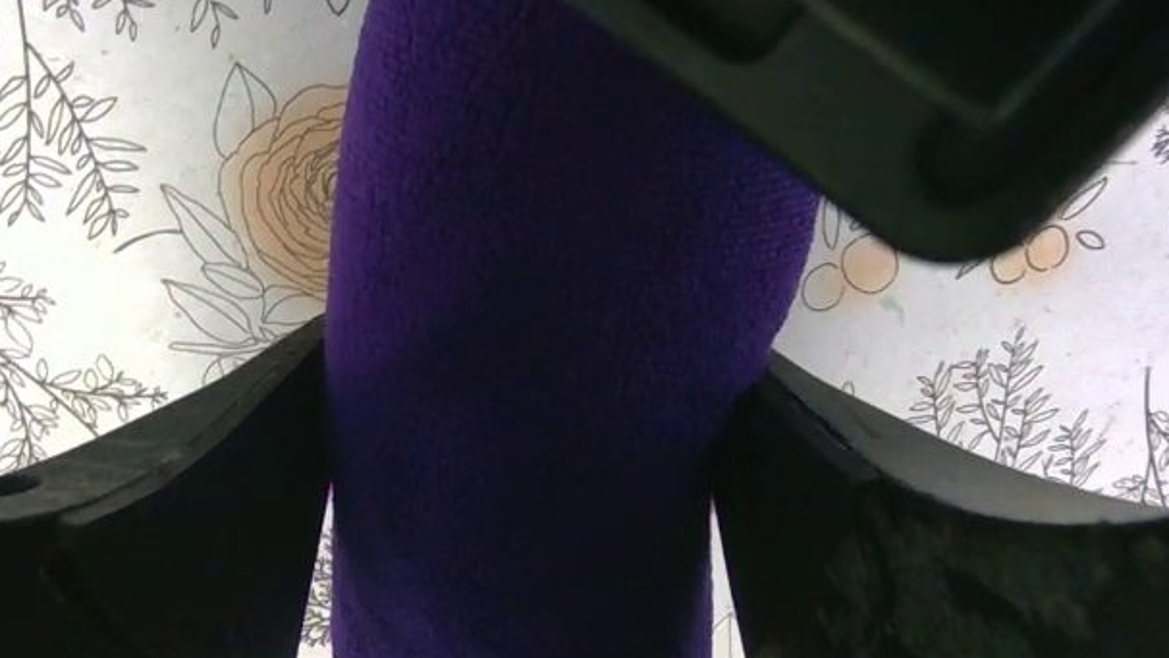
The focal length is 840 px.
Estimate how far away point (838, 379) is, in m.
0.169
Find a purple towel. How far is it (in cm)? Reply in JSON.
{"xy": [573, 230], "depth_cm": 9.2}
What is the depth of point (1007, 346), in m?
0.170
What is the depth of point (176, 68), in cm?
13.6
